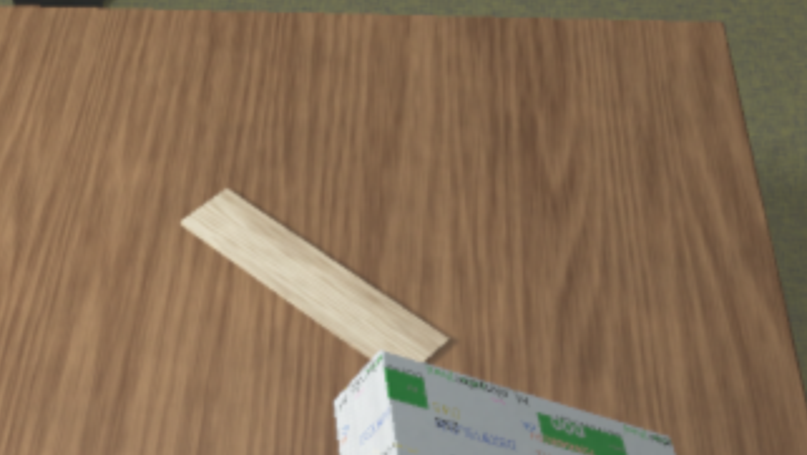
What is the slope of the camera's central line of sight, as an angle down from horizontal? Approximately 46 deg
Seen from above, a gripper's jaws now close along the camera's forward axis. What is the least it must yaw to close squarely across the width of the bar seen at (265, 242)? Approximately 41 deg
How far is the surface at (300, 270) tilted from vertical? Approximately 90 deg
